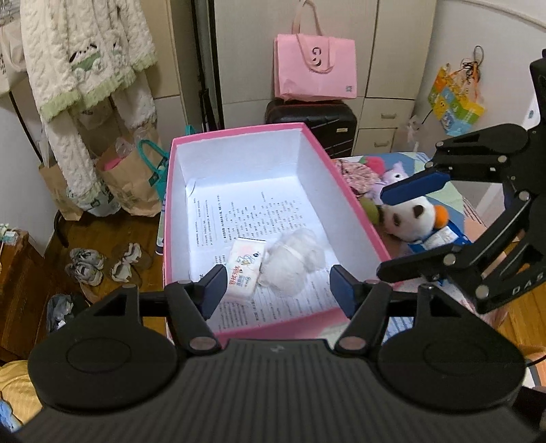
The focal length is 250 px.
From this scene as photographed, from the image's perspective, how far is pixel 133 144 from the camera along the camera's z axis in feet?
3.041

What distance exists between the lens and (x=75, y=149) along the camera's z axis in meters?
0.597

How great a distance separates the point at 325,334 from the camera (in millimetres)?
265

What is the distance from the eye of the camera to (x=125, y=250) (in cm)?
104.4

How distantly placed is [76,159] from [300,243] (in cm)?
75.6

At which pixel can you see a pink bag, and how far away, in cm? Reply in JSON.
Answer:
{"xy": [314, 68], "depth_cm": 85.7}

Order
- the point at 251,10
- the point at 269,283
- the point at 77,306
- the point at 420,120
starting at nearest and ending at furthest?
the point at 269,283, the point at 77,306, the point at 251,10, the point at 420,120

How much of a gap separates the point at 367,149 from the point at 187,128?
0.987 metres

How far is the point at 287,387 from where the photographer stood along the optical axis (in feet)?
0.144

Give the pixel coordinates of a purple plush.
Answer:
(392,177)

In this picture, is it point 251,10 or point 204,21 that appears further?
point 204,21

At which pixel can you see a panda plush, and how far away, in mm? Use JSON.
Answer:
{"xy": [413, 218], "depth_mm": 327}

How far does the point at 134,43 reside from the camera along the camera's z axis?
2.234 ft

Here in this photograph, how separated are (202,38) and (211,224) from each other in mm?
1042

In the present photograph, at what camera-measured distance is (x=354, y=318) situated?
0.073 meters

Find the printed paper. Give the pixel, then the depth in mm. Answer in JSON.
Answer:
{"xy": [246, 211], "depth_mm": 397}

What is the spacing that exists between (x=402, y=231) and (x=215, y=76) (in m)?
0.716

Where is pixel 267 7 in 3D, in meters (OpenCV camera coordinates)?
(-0.033, -0.769, 0.739)

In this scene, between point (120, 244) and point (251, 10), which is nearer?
point (251, 10)

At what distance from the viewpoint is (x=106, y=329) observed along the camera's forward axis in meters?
0.055

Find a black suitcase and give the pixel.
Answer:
(311,119)

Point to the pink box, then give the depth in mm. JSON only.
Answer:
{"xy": [348, 191], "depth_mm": 284}

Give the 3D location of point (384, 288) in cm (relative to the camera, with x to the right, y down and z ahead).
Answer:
(4.5, 3.2, 9.5)
